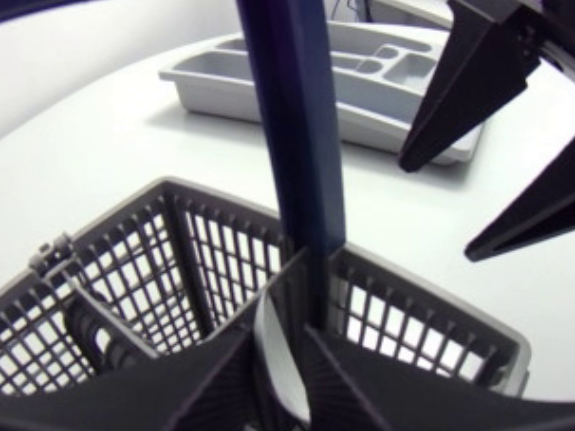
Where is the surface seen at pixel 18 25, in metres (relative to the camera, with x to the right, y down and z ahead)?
(-0.409, -0.297, 0.519)

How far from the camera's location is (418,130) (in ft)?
0.573

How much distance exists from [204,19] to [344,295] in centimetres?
95.0

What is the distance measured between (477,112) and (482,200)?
7.10 inches

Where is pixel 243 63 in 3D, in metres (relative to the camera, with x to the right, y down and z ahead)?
(-0.053, -0.189, 0.508)

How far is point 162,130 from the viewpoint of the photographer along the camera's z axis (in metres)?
0.478

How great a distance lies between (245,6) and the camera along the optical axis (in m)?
0.086

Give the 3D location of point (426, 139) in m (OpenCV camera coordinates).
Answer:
(0.060, -0.033, 0.179)

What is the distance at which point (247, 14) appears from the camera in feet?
0.286

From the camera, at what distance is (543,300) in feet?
0.823

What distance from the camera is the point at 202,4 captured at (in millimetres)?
905

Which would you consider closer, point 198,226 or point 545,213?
point 545,213

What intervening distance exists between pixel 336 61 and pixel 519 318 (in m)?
0.446

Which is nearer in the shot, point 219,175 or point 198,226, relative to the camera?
point 198,226

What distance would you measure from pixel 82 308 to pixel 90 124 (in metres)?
0.442

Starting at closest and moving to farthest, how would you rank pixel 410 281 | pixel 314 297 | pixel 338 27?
pixel 410 281 → pixel 314 297 → pixel 338 27

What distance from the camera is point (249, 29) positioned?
90mm

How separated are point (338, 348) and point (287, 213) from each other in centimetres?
4.9

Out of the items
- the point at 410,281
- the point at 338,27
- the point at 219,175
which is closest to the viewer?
the point at 410,281

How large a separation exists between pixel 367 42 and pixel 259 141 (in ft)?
0.954

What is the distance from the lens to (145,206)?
16.4 cm

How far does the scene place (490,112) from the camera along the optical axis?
7.30 inches

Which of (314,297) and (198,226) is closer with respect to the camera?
(314,297)
